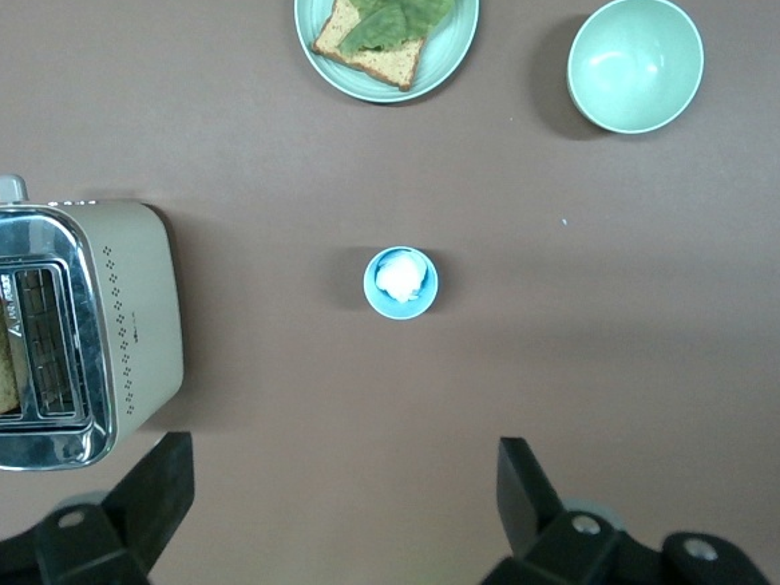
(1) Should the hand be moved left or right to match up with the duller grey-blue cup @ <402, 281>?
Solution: right
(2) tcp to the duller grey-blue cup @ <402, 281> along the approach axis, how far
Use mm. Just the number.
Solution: 413
